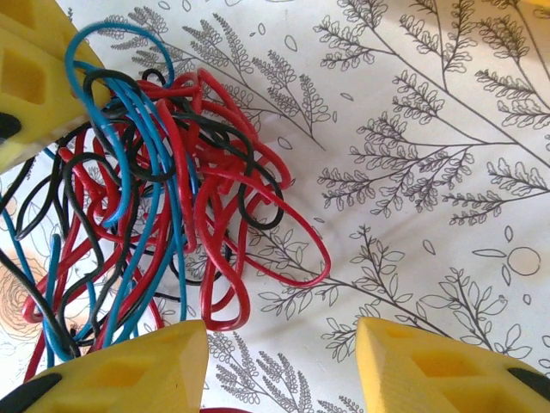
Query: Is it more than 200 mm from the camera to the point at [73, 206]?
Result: no
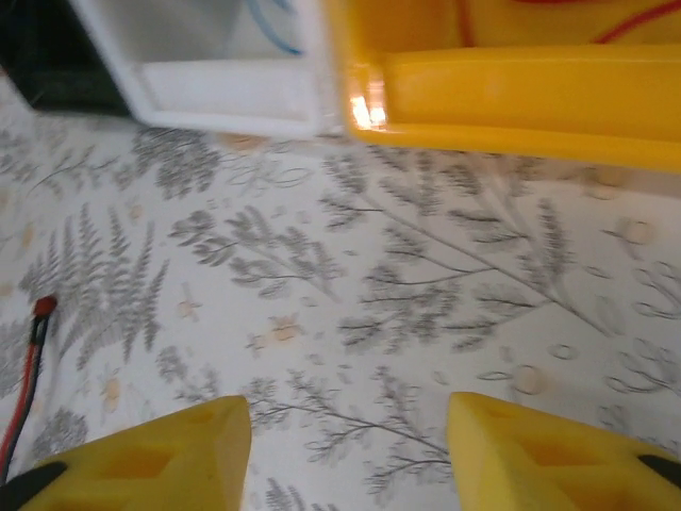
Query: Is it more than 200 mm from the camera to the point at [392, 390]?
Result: no
